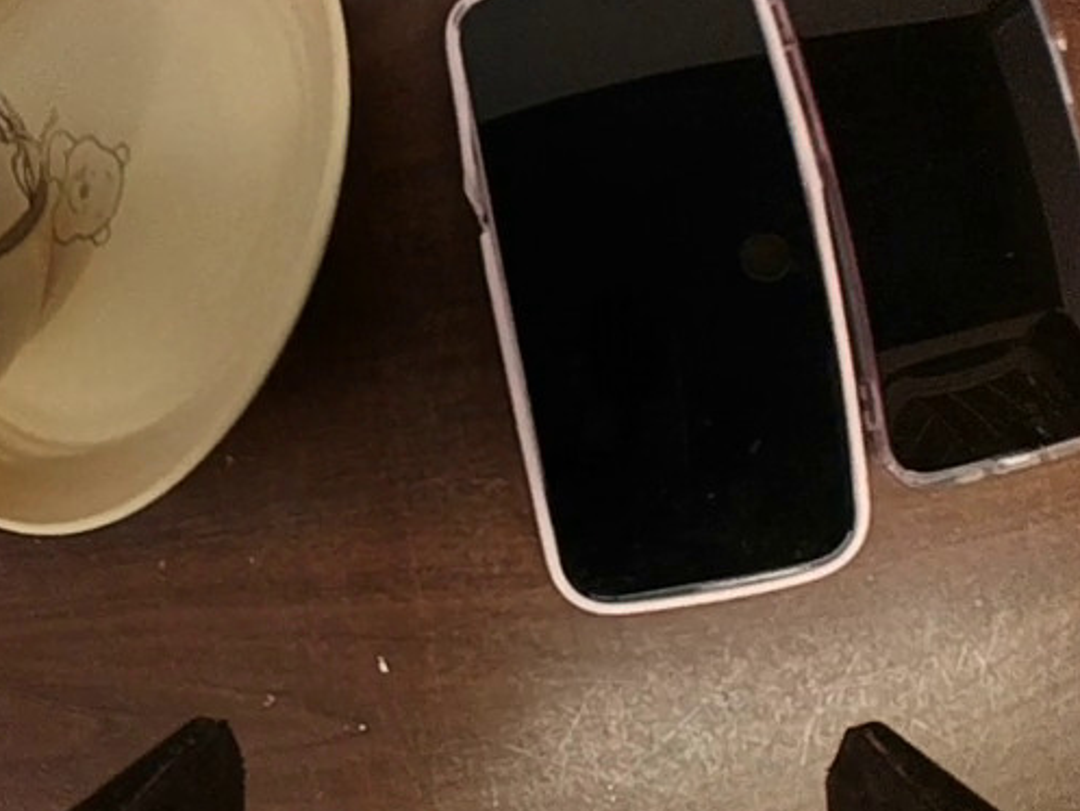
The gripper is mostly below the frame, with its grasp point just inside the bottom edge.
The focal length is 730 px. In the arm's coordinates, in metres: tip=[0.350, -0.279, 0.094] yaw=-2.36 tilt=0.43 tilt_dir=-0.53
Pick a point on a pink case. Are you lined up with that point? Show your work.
Pink case: at (663, 279)
Where the gripper would land: (577, 608)
Offset right in the picture ~ 0.020 m
Offset up in the picture ~ 0.076 m
Picture right, in the arm's axes = (cos(yaw), sin(yaw)) = (cos(-2.36), sin(-2.36)) = (-0.710, -0.704)
Picture up, in the arm's axes = (-sin(yaw), cos(yaw)) = (0.704, -0.710)
Move = offset right * picture right + offset up * picture up = 0.020 * (-0.710, -0.704) + 0.076 * (0.704, -0.710) = (0.039, -0.068) m
Target = tip + move = (0.350, -0.279) + (0.039, -0.068) = (0.389, -0.347) m
Length of the move = sqrt(0.039**2 + (-0.068)**2) = 0.078 m
Lined up (within 0.02 m)? 0.078 >= 0.02, so no
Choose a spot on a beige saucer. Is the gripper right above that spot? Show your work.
Beige saucer: at (142, 179)
Where the gripper would land: (577, 608)
Offset right in the picture ~ -0.119 m
Offset up in the picture ~ 0.112 m
Picture right, in the arm's axes = (cos(yaw), sin(yaw)) = (cos(-2.36), sin(-2.36)) = (-0.710, -0.704)
Picture up, in the arm's axes = (-sin(yaw), cos(yaw)) = (0.704, -0.710)
Move = offset right * picture right + offset up * picture up = -0.119 * (-0.710, -0.704) + 0.112 * (0.704, -0.710) = (0.163, 0.004) m
Target = tip + move = (0.350, -0.279) + (0.163, 0.004) = (0.513, -0.275) m
Length of the move = sqrt(0.163**2 + 0.004**2) = 0.163 m
Lined up (within 0.02 m)? 0.163 >= 0.02, so no
